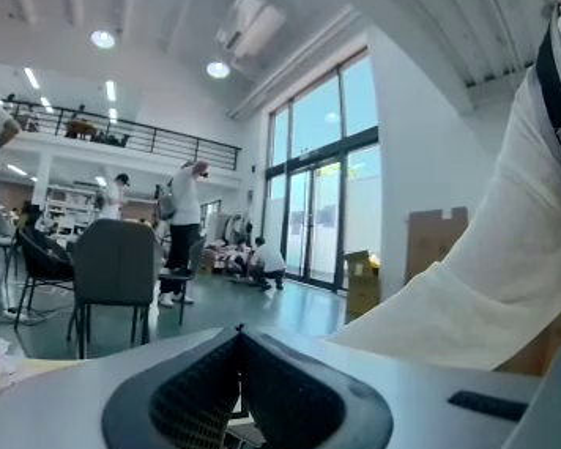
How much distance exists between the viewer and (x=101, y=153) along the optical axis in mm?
4284

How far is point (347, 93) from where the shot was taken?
170.01 inches

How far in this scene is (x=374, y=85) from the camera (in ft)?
11.457

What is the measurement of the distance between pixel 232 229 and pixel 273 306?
115.68 inches

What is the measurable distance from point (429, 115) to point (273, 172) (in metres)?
3.694

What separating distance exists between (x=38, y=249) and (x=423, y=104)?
4.297 metres

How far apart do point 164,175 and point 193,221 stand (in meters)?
3.768

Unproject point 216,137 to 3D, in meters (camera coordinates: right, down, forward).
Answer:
(-1.626, -2.295, 5.842)

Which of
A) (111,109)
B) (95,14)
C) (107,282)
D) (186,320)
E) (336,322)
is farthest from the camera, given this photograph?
(111,109)

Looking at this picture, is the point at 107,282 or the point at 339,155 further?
the point at 339,155

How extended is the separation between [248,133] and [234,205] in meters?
1.993

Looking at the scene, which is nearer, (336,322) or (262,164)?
(336,322)

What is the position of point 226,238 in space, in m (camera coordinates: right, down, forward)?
(-1.262, 0.344, 5.482)

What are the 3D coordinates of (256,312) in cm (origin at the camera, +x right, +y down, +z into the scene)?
(-24.9, 98.5, 257.8)

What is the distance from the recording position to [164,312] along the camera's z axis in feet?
6.712

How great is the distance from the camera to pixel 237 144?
20.266 feet

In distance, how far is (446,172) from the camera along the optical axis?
268.9 cm

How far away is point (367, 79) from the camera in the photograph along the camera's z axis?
3.939 m

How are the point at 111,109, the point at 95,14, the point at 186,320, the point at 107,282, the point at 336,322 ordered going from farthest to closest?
the point at 111,109, the point at 95,14, the point at 336,322, the point at 186,320, the point at 107,282

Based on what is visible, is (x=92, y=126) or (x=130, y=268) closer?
(x=130, y=268)

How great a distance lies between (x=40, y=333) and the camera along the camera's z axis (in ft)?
3.228

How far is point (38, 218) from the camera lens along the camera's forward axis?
11.009 ft

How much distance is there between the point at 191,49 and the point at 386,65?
4.540 meters
